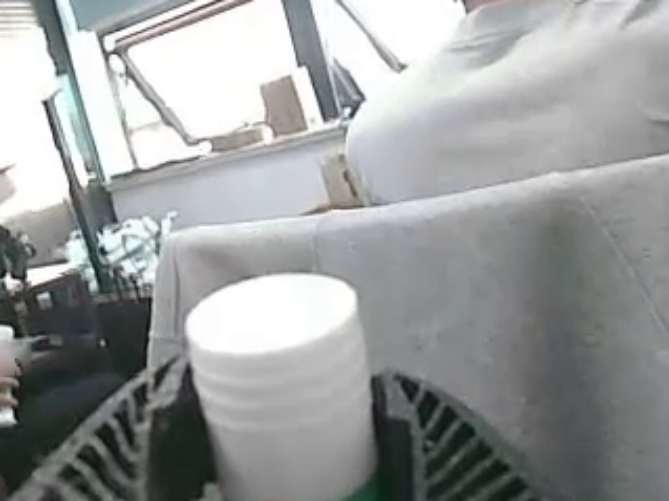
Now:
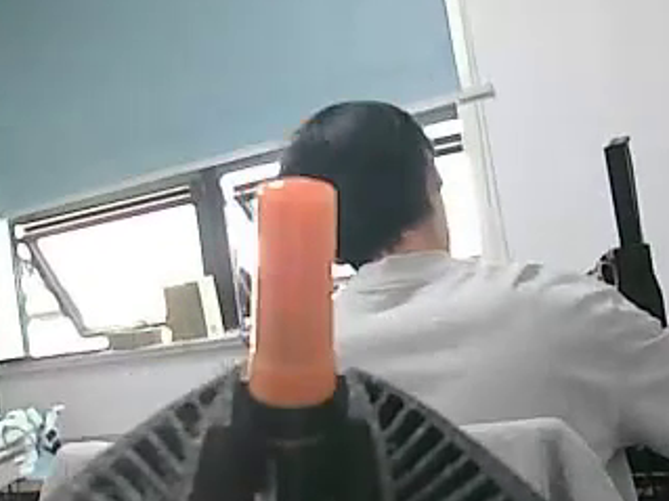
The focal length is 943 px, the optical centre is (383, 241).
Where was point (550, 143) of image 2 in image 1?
out of view
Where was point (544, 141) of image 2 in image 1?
out of view
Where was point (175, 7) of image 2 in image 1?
out of view
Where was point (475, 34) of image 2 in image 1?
out of view
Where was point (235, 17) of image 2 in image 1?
out of view
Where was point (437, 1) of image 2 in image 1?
out of view
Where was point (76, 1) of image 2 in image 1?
out of view
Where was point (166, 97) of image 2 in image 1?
out of view
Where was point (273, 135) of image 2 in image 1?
out of view
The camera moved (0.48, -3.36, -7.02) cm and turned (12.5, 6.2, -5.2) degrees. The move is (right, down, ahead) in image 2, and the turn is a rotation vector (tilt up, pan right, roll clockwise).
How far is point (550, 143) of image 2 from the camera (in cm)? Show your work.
Match in image 1: out of view, so can't triangulate
Depth by eye ~ 200.7 cm
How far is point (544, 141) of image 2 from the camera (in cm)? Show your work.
Match in image 1: out of view, so can't triangulate
Depth by eye ~ 201.3 cm
